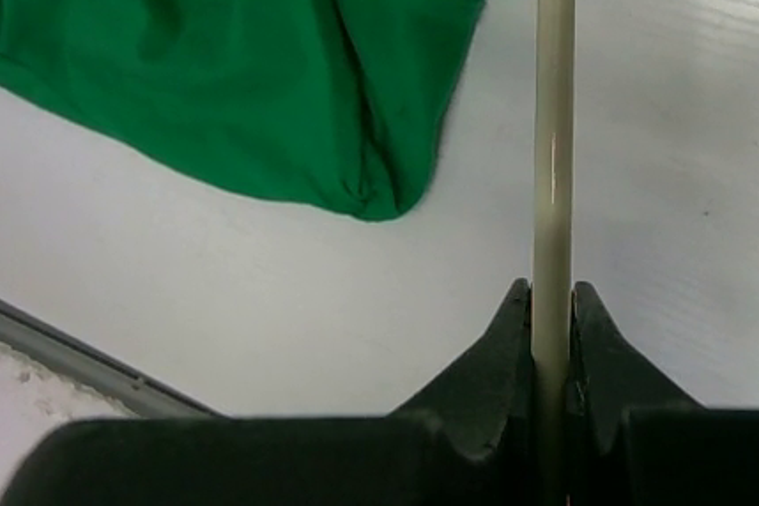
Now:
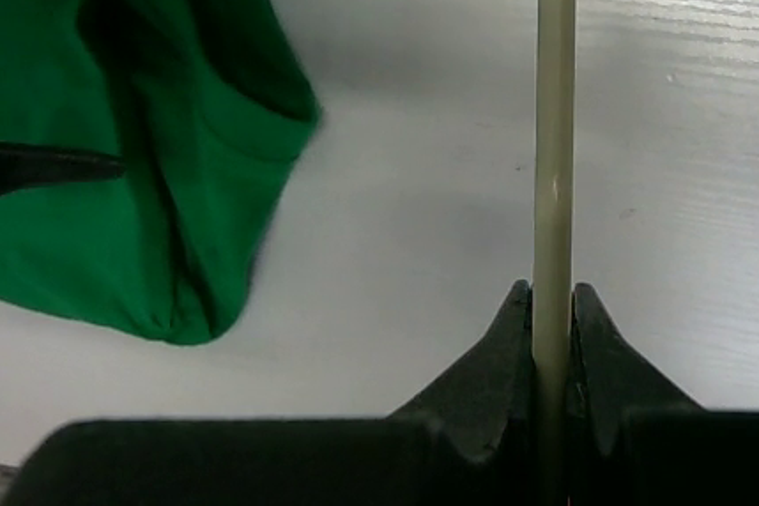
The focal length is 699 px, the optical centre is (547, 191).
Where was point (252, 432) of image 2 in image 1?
on the gripper
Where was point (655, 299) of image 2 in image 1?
out of view
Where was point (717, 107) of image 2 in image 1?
out of view
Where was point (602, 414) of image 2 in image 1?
on the gripper
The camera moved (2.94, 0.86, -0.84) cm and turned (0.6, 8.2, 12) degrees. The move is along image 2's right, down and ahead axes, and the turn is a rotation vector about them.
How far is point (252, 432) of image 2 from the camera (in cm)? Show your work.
In image 1: it moves with the camera, so can't triangulate
Estimated depth ≈ 3.4 cm
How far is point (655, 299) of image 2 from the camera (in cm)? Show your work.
In image 1: out of view, so can't triangulate
Estimated depth ≈ 24.2 cm
